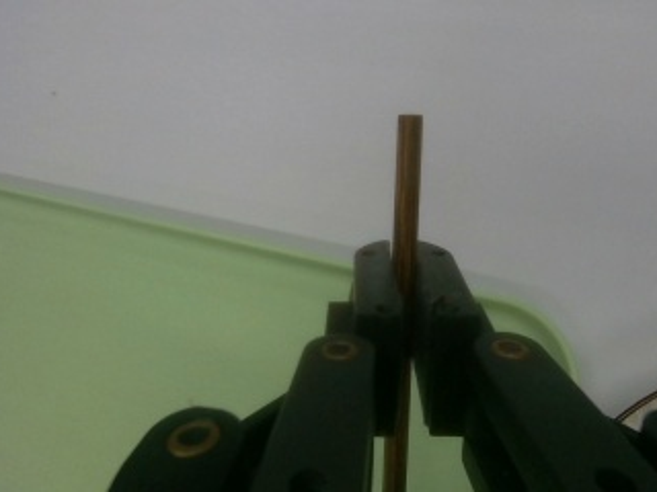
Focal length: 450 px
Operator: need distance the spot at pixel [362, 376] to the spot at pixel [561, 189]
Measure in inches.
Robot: 6.4 inches
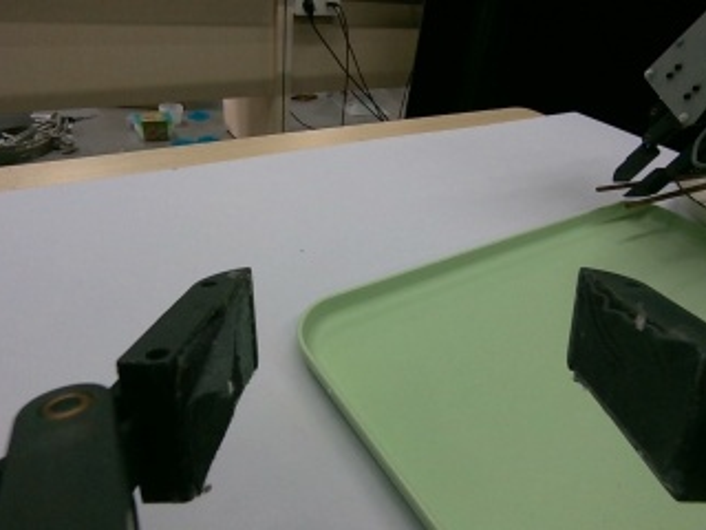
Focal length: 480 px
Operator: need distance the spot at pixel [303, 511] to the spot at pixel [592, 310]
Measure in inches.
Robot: 6.0 inches
